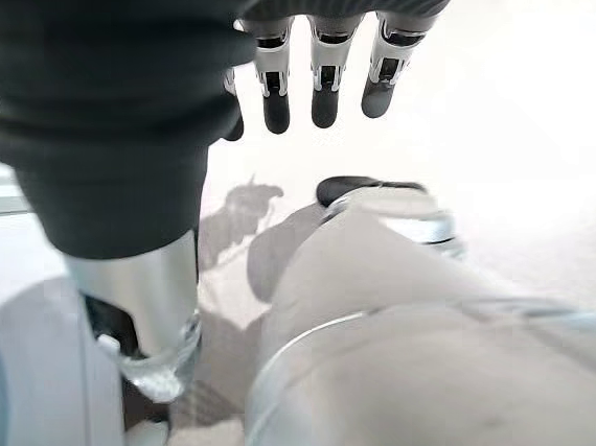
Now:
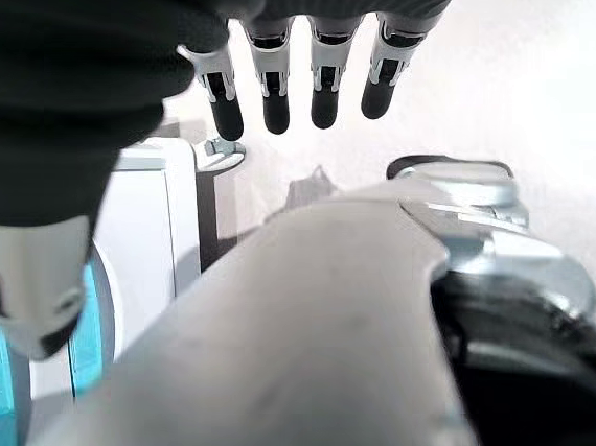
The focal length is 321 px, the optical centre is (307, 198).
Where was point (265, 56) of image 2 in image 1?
on the gripper
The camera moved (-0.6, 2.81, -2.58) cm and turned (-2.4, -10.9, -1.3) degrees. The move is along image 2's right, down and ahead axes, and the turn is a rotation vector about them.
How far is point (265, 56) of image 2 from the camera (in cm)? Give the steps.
In image 1: it moves with the camera, so can't triangulate
Depth ≈ 11.6 cm
